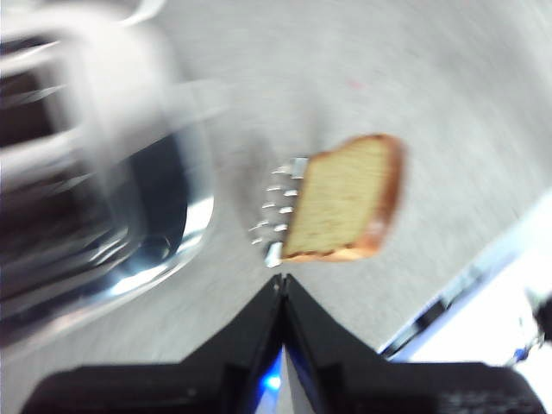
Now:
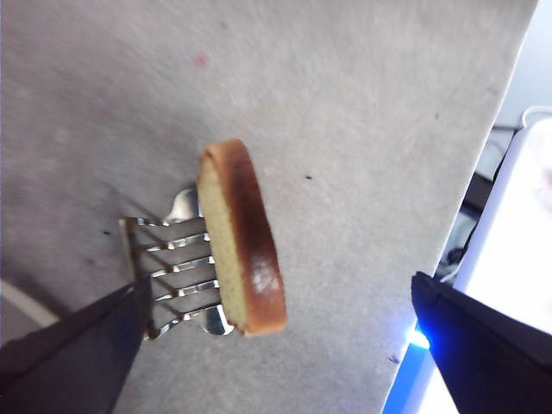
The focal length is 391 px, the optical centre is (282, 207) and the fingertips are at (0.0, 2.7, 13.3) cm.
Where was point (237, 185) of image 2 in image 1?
[398, 161]
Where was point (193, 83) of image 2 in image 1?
[342, 95]
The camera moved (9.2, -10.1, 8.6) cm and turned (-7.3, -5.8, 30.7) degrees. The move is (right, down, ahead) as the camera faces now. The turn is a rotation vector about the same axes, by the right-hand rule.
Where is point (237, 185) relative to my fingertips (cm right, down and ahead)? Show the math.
Same point in image 1: (398, 161)
Lens distortion: small
Without the rotation = (398, 161) rotated by (7.3, 5.8, -30.7) degrees = (389, 42)
Shift in x = 389 − 237 = 152 px
Pixels from centre = 389 − 282 = 107 px
Depth = (focal length × move right − pixels from centre × move ahead) ÷ shift = (391 × 9.2 − 107 × 8.6) ÷ 152 = (3597.2 − 920.2) ÷ 152 = 2677 ÷ 152 = 17.6 cm
Right of the camera = (x − centre x) × depth ÷ focal length = (237 − 282) × 17.6 ÷ 391 = -2.0 cm
Down from the camera = (y − centre y) × depth ÷ focal length = (185 − 207) × 17.6 ÷ 391 = -1.0 cm
From the fingertips = (right, down, depth) − fingertips = (-2.0, -1.0, 17.6) − (0.0, 2.7, 13.3) = (-2.0, -3.7, 4.3) cm
If I closed now, would that point be between the fingertips? no
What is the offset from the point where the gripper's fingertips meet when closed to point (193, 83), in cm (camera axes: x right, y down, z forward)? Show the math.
Same point in image 1: (342, 95)
Lens distortion: small
Without the rotation = (342, 95) rotated by (7.3, 5.8, -30.7) degrees = (301, 12)
Shift in x = 301 − 193 = 108 px
Pixels from centre = 301 − 282 = 19 px
Depth = (focal length × move right − pixels from centre × move ahead) ÷ shift = (391 × 9.2 − 19 × 8.6) ÷ 108 = (3597.2 − 163.4) ÷ 108 = 3433.8 ÷ 108 = 31.8 cm
Right of the camera = (x − centre x) × depth ÷ focal length = (193 − 282) × 31.8 ÷ 391 = -7.2 cm
Down from the camera = (y − centre y) × depth ÷ focal length = (83 − 207) × 31.8 ÷ 391 = -10.1 cm
From the fingertips = (right, down, depth) − fingertips = (-7.2, -10.1, 31.8) − (0.0, 2.7, 13.3) = (-7.2, -12.8, 18.5) cm
If I closed now, would that point be between the fingertips? no
